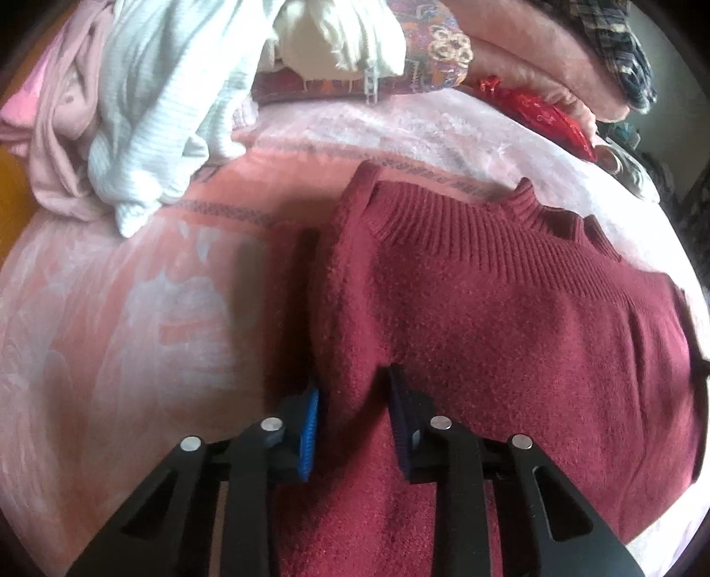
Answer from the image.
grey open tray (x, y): Grey open tray not visible.
which nearer the surface at 581,244 vs the surface at 289,115: surface at 581,244
the surface at 217,455 distance from viewpoint (meters): 0.064
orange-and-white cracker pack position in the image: Not in view.
